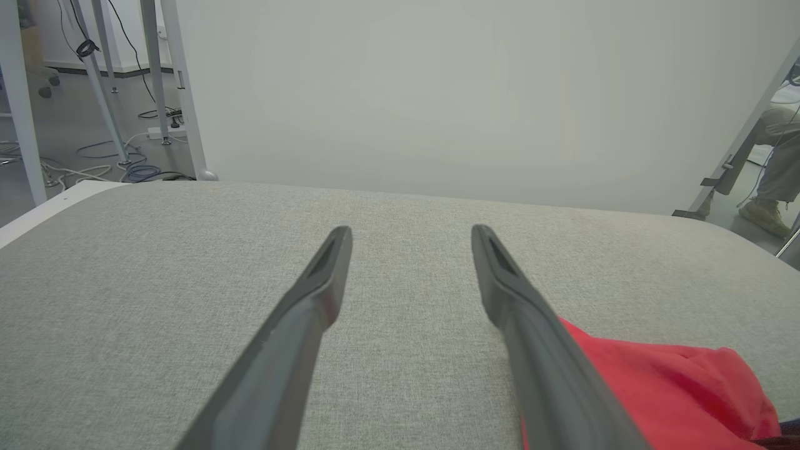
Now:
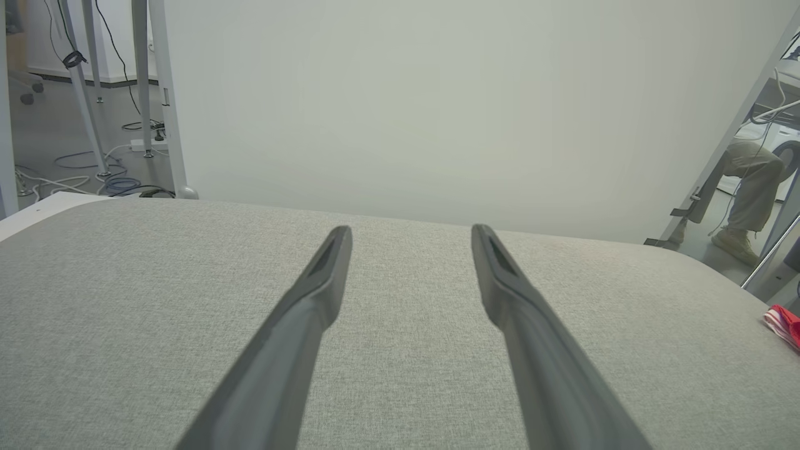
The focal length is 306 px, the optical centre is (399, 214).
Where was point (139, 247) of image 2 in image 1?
[168, 228]
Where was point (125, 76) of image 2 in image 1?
[138, 65]
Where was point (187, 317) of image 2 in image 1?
[220, 294]
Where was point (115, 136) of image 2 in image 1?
[132, 125]
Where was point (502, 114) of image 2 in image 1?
[525, 83]
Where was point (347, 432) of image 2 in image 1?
[386, 402]
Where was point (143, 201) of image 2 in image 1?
[167, 184]
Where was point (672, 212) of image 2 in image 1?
[703, 182]
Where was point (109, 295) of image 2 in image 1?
[143, 275]
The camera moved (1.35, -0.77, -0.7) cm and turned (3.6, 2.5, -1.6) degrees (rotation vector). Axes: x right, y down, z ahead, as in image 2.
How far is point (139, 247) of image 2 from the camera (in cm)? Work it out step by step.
In image 1: (168, 228)
Lens distortion: small
Corrected for the turn = (168, 228) rotated by (-3.6, -2.5, 1.6) degrees = (145, 241)
Parallax in x = 145 - 139 = 6 px, too small to triangulate
Depth ≈ 32.0 cm
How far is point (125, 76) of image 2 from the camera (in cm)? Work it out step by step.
In image 1: (138, 65)
Lens distortion: too large to triangulate
Depth ≈ 218.0 cm
